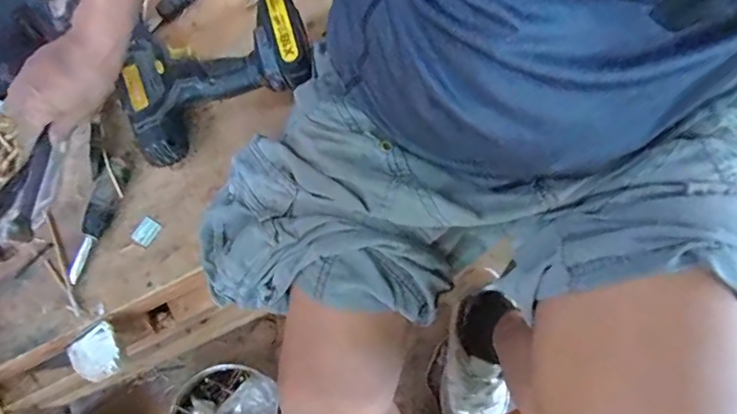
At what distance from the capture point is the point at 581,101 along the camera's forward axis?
0.985 feet

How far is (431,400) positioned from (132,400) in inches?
17.98

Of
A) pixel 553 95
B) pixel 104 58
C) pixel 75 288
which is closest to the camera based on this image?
pixel 553 95

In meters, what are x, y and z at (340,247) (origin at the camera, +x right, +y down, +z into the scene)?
(-0.024, 0.034, 0.411)

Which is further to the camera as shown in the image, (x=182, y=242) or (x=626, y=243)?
(x=182, y=242)

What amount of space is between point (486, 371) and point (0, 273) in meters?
0.582

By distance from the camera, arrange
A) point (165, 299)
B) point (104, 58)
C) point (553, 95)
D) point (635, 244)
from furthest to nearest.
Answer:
point (165, 299) > point (104, 58) > point (635, 244) > point (553, 95)

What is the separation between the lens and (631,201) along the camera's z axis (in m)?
0.357

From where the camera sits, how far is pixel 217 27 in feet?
1.953

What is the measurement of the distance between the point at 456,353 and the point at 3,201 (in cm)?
57.6

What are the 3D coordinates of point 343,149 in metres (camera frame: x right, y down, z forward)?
(-0.023, -0.047, 0.418)

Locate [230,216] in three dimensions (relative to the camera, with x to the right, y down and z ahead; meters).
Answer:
(-0.138, 0.009, 0.483)

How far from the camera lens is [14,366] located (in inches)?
19.04

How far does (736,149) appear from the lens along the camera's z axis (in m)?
0.362

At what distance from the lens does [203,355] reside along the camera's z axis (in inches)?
29.00

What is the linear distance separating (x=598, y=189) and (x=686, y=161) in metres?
0.055

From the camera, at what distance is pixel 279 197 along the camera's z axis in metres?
0.447

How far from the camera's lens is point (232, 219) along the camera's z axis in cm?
48.5

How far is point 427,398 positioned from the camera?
2.422 feet

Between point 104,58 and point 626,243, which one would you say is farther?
point 104,58

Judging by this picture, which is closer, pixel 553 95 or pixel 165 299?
pixel 553 95

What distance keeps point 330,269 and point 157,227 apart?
0.218m

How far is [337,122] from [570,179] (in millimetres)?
185
